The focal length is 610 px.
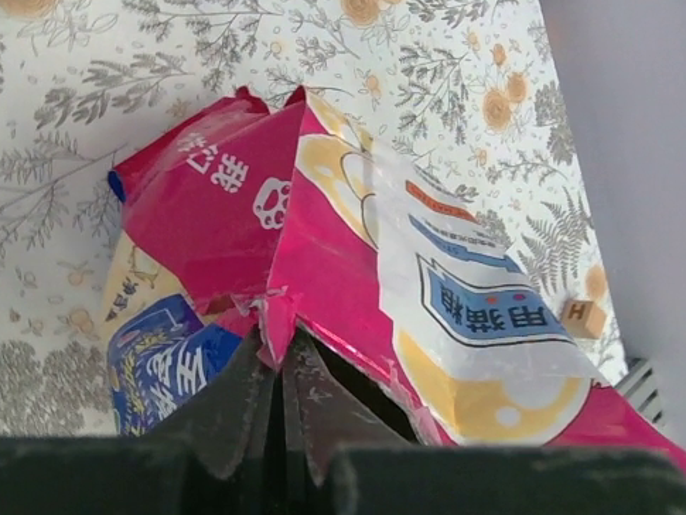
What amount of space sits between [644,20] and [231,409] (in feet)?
2.193

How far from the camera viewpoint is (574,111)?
0.708 metres

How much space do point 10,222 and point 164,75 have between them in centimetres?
13.9

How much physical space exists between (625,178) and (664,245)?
0.084 metres

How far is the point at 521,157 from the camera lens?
0.627 m

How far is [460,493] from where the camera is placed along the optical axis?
0.107 ft

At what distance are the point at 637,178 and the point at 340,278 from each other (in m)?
0.634

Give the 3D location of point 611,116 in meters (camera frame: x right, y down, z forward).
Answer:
(0.288, -0.152, 0.683)

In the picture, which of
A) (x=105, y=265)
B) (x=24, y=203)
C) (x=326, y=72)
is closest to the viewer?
(x=24, y=203)

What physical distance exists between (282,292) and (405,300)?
43mm

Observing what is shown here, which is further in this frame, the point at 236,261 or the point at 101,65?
the point at 101,65

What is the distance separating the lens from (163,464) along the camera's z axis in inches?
1.33

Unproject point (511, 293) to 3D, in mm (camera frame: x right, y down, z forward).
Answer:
(50, 11, 190)

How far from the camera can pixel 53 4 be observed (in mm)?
353

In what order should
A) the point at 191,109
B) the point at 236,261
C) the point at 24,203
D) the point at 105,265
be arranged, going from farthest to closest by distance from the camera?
the point at 191,109
the point at 105,265
the point at 24,203
the point at 236,261

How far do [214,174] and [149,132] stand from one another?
0.718ft

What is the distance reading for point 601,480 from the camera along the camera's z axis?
0.034 m

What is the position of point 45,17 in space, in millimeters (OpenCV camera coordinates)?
(-179, -145, 350)

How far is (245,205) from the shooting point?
178mm

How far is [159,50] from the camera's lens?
1.293ft

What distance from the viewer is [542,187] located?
0.648 meters

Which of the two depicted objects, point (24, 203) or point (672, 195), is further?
point (672, 195)

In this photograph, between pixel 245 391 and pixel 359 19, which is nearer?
pixel 245 391
